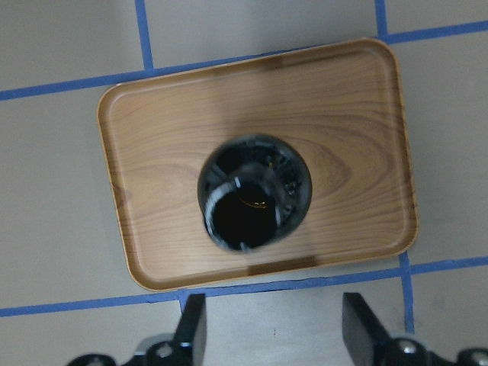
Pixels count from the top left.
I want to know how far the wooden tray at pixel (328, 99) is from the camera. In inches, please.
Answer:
14.3 in
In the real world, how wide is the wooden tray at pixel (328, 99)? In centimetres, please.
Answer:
22.4 cm
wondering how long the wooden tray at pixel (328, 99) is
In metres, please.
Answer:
0.314 m
